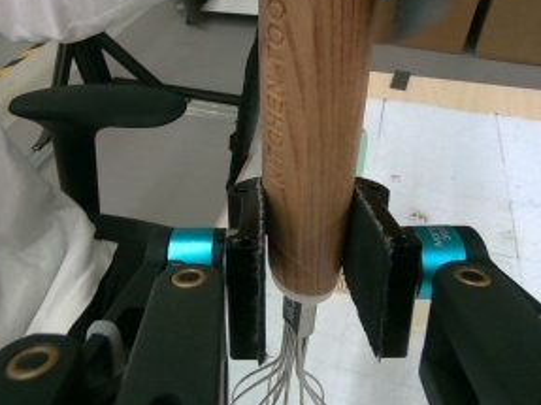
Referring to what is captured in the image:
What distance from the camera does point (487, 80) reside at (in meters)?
1.623

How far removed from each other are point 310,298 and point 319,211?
3.0 centimetres

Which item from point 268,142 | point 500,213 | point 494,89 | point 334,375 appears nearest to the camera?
point 268,142

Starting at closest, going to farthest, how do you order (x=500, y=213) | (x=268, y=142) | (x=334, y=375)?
1. (x=268, y=142)
2. (x=334, y=375)
3. (x=500, y=213)

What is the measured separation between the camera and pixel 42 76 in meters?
1.752

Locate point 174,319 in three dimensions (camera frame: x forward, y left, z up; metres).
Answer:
(0.060, 0.014, -0.017)

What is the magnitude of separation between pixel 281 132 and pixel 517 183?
1.253ft

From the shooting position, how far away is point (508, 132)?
441 millimetres

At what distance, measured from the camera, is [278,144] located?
87 millimetres

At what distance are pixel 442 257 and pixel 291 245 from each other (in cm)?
3.4

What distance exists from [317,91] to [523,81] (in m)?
1.866

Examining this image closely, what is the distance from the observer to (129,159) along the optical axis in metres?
1.382

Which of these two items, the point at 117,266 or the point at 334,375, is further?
the point at 117,266

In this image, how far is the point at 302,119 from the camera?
0.269 ft

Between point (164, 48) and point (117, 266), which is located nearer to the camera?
point (117, 266)

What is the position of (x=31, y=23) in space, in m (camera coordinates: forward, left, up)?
(0.339, 0.203, 0.152)

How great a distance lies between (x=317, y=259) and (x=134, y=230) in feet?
1.638

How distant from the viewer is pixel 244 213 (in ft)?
0.300

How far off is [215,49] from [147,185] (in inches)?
34.27

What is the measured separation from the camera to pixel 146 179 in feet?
4.285

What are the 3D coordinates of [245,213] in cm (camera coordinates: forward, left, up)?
(9.1, 0.6, -0.3)

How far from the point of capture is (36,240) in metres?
0.402

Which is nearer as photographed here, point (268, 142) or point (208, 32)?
point (268, 142)
